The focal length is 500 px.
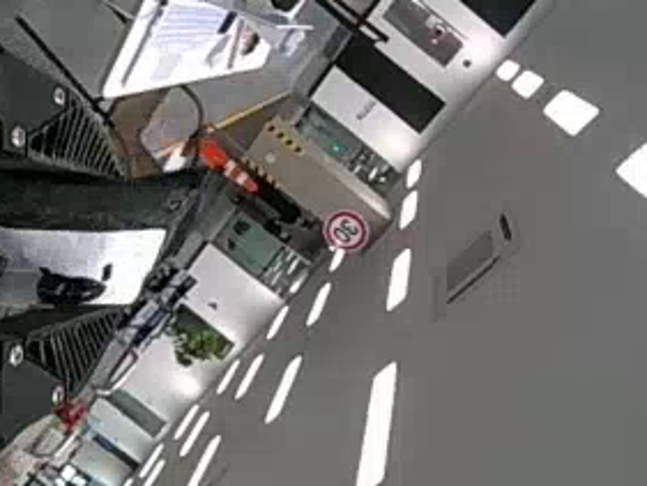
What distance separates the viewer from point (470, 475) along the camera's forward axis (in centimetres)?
256.6

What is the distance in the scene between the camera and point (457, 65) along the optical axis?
8.677m

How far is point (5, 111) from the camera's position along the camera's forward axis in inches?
4.93

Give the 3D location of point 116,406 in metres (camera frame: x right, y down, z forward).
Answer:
(-3.977, 3.142, 9.206)

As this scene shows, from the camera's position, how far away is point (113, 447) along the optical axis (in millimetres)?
9205

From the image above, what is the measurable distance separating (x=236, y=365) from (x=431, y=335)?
614.6 centimetres

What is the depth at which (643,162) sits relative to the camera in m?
3.167

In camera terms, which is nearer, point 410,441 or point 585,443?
point 585,443

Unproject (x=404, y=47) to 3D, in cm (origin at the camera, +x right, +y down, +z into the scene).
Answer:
(134.9, -333.5, 861.6)

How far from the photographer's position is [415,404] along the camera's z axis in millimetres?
3499

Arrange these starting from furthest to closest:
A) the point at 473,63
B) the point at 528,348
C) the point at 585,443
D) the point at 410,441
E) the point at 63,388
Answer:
the point at 473,63
the point at 410,441
the point at 528,348
the point at 585,443
the point at 63,388

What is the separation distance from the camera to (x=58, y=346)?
0.146 meters

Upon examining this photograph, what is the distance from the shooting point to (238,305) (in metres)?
9.100

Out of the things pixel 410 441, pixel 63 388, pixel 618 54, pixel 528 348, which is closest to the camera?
pixel 63 388

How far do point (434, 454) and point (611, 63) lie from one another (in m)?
3.873

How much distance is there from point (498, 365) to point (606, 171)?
5.019 feet

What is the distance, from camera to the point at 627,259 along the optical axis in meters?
2.680

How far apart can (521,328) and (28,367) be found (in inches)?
127.51

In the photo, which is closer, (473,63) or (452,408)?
(452,408)

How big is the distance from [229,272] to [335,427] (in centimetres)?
490.1

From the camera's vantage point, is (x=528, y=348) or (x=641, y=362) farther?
(x=528, y=348)

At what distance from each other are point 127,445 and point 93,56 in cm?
889.8

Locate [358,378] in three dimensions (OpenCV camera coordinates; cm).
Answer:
(31.4, 127.9, 471.6)
